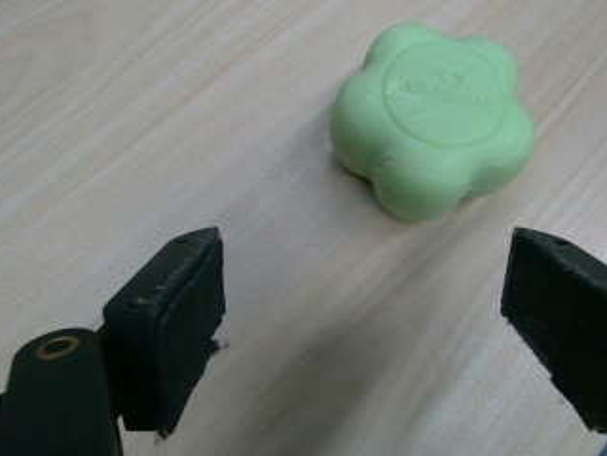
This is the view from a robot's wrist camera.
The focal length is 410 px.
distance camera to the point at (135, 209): 6.0 inches
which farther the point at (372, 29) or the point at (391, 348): The point at (372, 29)
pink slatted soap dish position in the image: Not in view
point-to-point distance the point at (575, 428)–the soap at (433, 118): 4.3 inches
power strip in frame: No
